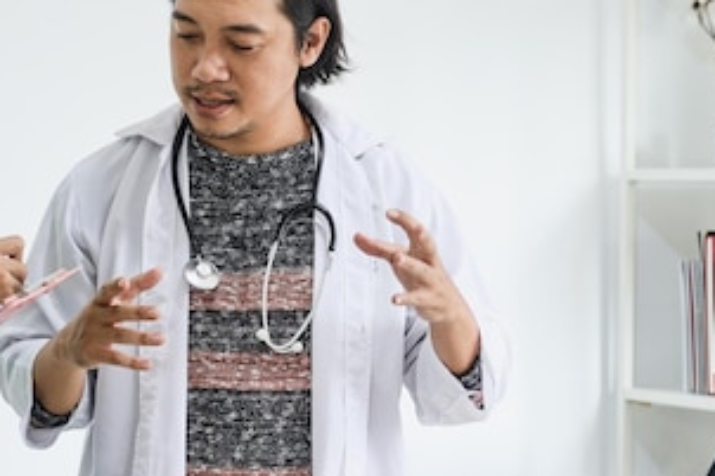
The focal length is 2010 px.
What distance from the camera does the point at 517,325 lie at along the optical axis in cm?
403

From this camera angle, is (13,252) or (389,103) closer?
(13,252)

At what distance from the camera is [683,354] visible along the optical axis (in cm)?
417

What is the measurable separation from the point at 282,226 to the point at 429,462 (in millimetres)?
1599

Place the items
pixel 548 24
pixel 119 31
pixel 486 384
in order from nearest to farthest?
pixel 486 384 < pixel 119 31 < pixel 548 24

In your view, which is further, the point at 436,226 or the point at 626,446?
the point at 626,446

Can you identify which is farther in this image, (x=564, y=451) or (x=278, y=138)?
(x=564, y=451)

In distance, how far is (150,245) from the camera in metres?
2.34

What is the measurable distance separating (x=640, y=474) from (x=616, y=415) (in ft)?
0.60

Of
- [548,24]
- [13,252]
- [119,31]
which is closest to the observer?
[13,252]

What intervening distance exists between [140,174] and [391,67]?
4.77ft

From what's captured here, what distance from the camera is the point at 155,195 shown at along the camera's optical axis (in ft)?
7.76

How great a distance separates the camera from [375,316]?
239 cm

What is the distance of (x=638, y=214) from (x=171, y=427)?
2117 mm

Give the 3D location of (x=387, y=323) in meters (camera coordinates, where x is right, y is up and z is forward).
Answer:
(0.04, -0.10, 2.40)

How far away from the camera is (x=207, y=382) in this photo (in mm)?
2333

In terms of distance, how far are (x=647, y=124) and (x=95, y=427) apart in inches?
84.2

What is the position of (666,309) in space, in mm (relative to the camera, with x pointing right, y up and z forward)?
(660, -152, 4303)

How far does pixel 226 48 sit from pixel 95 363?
40 centimetres

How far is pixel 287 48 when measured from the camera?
7.64ft

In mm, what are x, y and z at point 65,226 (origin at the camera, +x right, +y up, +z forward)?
(-350, 14, 2398)

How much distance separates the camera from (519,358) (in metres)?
4.04

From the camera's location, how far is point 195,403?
91.8 inches
